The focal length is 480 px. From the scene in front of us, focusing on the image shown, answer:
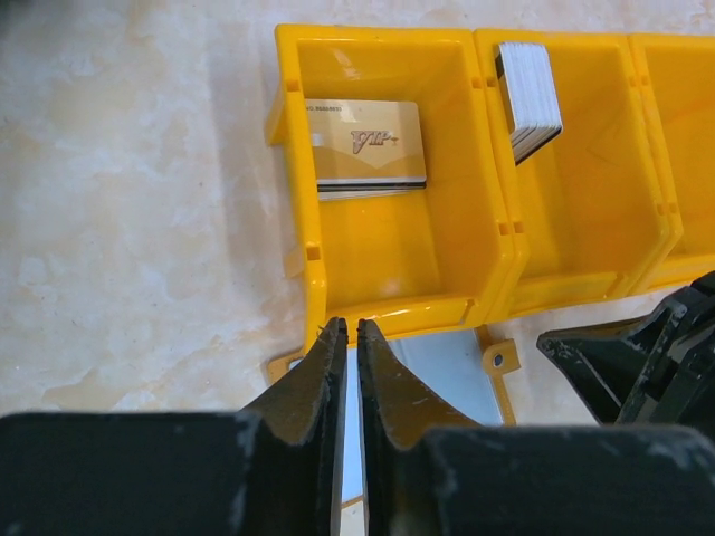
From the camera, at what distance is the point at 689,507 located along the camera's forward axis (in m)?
0.030

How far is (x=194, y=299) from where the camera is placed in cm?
29.8

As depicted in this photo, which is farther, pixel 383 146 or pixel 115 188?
pixel 383 146

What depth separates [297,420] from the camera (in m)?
0.076

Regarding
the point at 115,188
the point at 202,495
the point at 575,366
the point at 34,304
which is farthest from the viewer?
the point at 575,366

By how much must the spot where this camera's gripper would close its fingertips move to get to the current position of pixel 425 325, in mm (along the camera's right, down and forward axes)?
(44, 17, 154)

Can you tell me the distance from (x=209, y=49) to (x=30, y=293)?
0.189 meters

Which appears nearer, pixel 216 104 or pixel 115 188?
pixel 115 188

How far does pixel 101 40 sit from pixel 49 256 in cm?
14.0

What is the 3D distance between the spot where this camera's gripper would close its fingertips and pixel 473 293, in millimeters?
173

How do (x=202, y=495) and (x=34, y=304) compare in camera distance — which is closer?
(x=202, y=495)

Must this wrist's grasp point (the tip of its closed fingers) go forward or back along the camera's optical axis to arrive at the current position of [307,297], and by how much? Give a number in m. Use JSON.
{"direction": "forward", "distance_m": 0.099}

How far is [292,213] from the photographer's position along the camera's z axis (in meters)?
0.323

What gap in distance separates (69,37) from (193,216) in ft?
0.440

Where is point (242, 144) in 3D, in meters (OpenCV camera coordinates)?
(-0.076, -0.082, 0.319)

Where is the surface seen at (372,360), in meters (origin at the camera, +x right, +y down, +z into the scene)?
(0.003, 0.021, 0.109)

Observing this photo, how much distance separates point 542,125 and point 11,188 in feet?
1.025

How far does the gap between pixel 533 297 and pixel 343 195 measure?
5.63 inches

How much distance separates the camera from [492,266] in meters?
0.284

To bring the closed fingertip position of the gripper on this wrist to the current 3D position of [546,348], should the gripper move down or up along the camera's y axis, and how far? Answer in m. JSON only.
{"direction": "down", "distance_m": 0.036}

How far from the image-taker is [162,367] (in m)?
0.288

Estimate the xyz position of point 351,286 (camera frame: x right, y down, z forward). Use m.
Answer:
(-0.004, 0.012, 0.327)

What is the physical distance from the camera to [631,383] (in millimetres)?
277

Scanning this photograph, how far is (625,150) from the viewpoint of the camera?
327 mm

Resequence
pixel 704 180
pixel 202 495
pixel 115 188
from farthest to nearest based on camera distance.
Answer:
pixel 704 180, pixel 115 188, pixel 202 495

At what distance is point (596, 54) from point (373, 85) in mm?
153

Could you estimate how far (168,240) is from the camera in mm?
298
